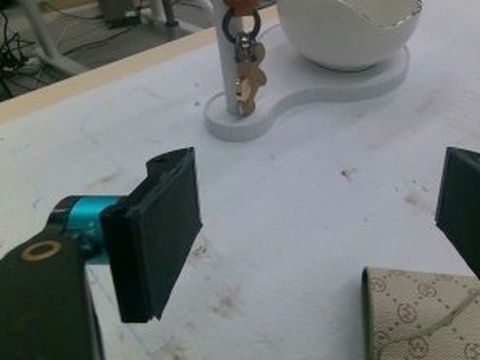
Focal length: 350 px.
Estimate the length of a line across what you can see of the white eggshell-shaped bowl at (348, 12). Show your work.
True span ≈ 12.0 cm
Edges: (280, 21), (416, 21)
Span in the image = 416 - 280 = 136 px
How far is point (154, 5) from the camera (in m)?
1.83
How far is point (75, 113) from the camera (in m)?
0.32
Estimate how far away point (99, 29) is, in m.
1.84
